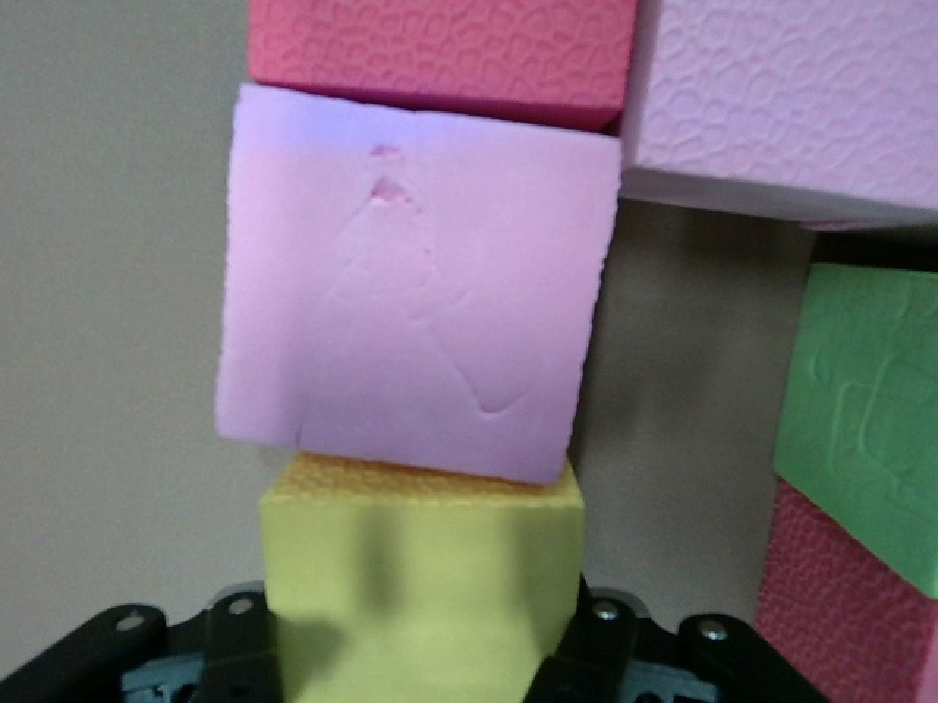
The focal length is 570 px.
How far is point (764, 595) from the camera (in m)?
0.17
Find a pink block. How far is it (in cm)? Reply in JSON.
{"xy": [418, 300], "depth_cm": 9.6}
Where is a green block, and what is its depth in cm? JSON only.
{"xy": [865, 418], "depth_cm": 12.5}
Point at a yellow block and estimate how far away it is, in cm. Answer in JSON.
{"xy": [422, 579], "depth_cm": 10.6}
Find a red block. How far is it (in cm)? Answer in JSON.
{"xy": [441, 50], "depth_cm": 8.9}
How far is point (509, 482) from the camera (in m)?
0.11
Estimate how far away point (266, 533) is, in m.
0.10
